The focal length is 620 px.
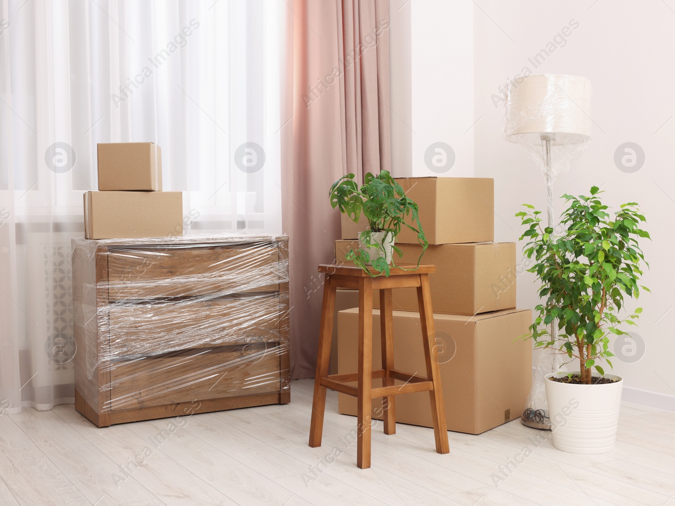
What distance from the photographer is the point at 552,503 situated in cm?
156

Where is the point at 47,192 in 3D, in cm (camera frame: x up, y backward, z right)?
(25, -252, -118)

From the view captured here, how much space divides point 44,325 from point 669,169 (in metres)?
2.55

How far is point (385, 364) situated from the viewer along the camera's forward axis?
2135 millimetres

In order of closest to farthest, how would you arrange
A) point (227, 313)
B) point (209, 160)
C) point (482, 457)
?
point (482, 457)
point (227, 313)
point (209, 160)

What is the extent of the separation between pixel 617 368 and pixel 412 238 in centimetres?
106

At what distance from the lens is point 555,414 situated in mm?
1991

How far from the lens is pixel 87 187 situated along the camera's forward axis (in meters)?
2.62

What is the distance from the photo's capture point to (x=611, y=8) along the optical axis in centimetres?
254

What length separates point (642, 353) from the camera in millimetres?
2473

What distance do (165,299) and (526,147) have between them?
1.49 meters

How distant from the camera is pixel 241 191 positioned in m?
2.91

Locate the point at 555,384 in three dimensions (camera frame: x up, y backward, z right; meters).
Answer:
(-0.42, -1.98, 0.70)

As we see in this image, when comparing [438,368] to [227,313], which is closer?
[438,368]

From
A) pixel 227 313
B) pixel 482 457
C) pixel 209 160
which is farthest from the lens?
pixel 209 160

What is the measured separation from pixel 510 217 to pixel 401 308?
946mm

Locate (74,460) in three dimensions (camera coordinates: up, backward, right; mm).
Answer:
(-641, -1920, -814)

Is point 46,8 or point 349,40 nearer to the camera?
point 46,8

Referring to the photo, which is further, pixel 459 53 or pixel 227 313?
pixel 459 53

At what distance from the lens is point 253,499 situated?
1.61 m

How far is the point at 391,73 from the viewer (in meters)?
3.10

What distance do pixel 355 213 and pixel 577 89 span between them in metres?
0.91

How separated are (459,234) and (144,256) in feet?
3.81
